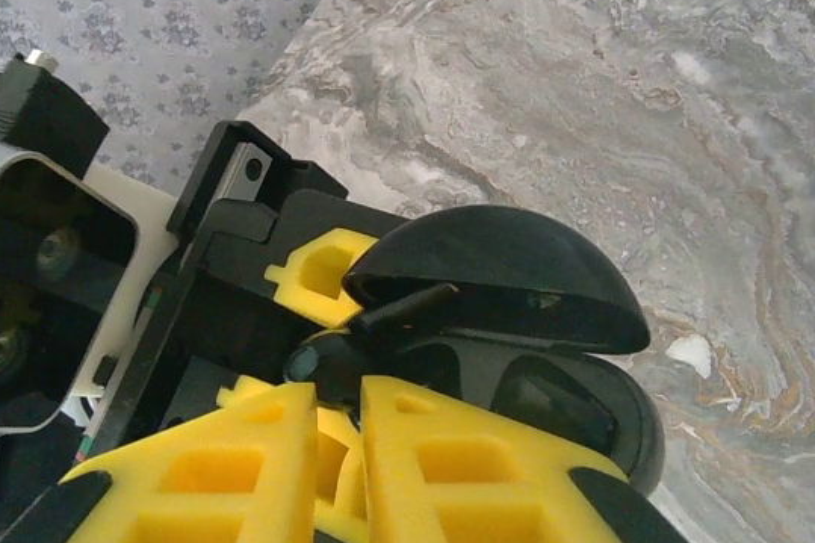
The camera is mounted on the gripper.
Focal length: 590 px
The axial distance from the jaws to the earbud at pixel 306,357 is 0.01 metres.
